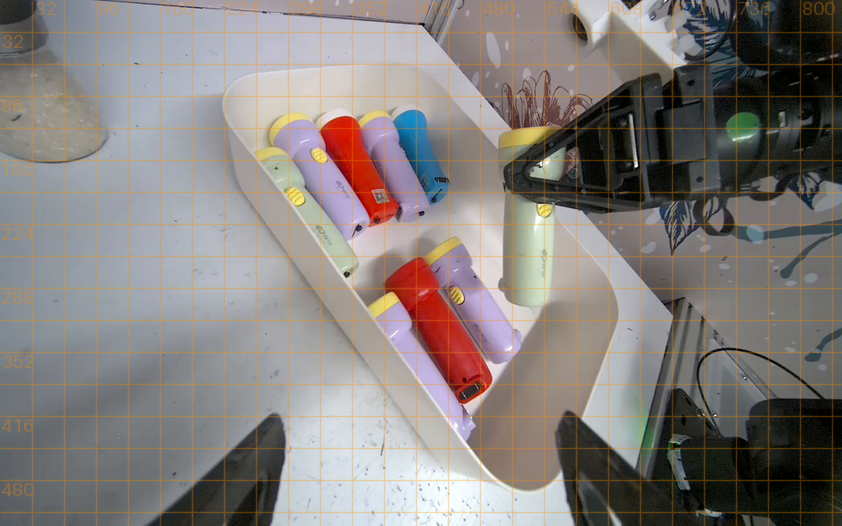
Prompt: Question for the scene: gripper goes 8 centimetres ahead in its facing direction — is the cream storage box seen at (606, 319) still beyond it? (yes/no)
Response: yes

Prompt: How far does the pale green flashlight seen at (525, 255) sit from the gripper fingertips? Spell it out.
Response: fifteen centimetres

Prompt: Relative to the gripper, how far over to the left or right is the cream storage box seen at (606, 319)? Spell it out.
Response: twenty centimetres right

